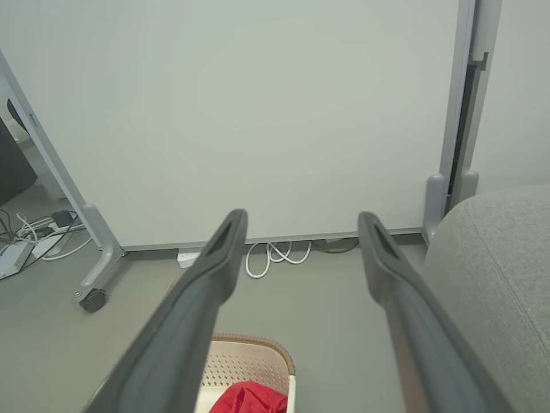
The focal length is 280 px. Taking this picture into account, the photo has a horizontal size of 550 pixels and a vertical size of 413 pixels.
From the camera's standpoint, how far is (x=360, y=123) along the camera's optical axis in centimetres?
60.1

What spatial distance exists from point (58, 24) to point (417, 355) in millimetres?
817

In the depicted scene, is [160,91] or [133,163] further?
[133,163]

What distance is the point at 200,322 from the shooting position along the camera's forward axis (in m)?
0.070

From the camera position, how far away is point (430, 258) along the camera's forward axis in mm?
448

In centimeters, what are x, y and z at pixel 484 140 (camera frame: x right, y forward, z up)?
(47.2, 57.7, 14.8)

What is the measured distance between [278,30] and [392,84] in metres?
0.249

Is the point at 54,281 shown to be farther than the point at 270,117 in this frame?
Yes

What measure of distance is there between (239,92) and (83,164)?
18.65 inches

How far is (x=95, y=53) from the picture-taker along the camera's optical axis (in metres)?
0.609

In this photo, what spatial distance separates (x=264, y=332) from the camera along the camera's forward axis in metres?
0.657

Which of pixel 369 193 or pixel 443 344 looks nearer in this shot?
pixel 443 344

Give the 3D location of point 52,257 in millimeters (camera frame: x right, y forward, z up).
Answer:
(-821, 1098, -188)

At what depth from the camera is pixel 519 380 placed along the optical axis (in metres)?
0.209

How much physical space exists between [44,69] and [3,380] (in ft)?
2.393

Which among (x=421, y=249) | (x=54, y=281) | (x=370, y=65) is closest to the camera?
(x=370, y=65)

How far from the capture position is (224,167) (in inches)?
28.11

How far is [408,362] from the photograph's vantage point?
0.200ft

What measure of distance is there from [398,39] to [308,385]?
0.689 metres

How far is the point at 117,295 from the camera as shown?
0.858m

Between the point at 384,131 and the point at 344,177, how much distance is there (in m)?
0.144

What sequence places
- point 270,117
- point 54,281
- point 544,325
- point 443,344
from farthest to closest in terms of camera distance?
point 54,281, point 270,117, point 544,325, point 443,344

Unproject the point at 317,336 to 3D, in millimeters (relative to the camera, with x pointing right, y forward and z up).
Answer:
(95, 619, -292)
